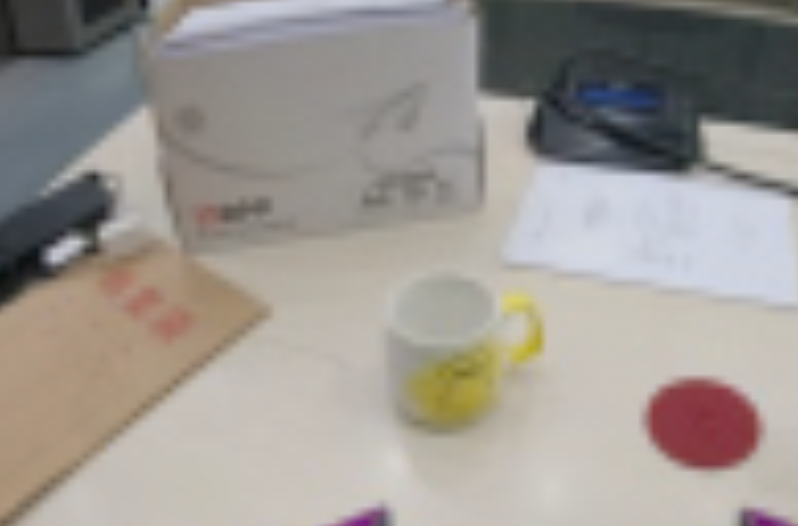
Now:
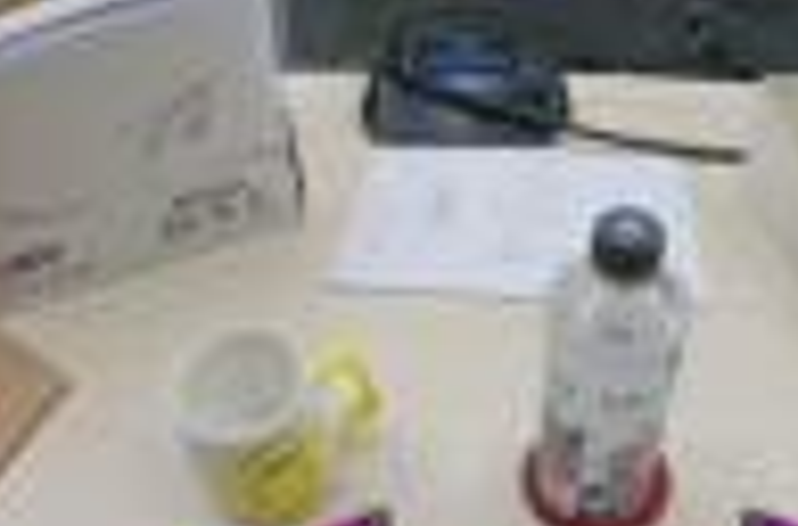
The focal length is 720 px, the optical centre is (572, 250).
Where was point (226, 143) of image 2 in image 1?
[428, 138]
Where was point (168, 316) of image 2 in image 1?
[360, 270]
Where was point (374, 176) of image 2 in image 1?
[538, 183]
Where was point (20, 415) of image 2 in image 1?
[220, 330]
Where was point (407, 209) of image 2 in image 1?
[564, 212]
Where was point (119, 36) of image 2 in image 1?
[355, 39]
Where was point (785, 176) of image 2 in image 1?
out of view
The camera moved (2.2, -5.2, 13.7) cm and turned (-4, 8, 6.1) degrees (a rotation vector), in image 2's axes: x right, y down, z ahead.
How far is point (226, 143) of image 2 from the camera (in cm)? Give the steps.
In image 1: (428, 138)
Lens distortion: too large to triangulate
Estimated depth ≈ 50.8 cm
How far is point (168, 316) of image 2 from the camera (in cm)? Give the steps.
In image 1: (360, 270)
Lens distortion: too large to triangulate
Estimated depth ≈ 49.5 cm
